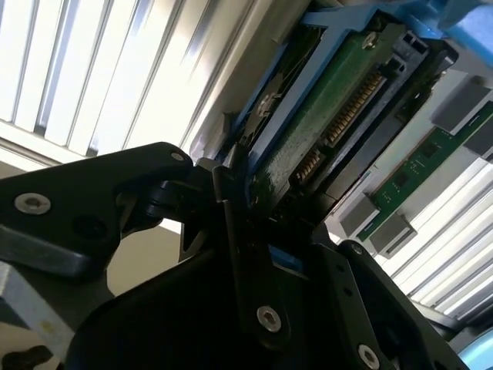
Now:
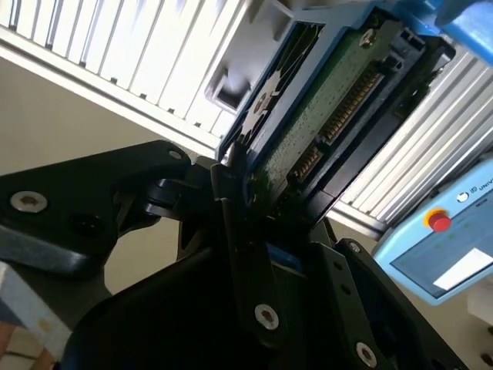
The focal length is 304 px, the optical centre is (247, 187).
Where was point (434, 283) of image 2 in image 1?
out of view
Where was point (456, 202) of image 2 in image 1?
out of view
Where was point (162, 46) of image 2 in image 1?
[116, 77]
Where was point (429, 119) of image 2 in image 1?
out of view
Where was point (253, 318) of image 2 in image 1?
on the gripper
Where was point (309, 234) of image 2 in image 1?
on the gripper
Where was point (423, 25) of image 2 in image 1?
moved
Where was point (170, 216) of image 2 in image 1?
on the gripper
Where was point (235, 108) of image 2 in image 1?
hidden
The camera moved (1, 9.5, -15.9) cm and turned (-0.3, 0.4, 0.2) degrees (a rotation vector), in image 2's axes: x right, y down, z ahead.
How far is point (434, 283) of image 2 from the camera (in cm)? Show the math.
Match in image 1: out of view, so can't triangulate
Depth by eye ≈ 55.6 cm
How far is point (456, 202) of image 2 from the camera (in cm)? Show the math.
Match in image 1: out of view, so can't triangulate
Depth by eye ≈ 46.2 cm
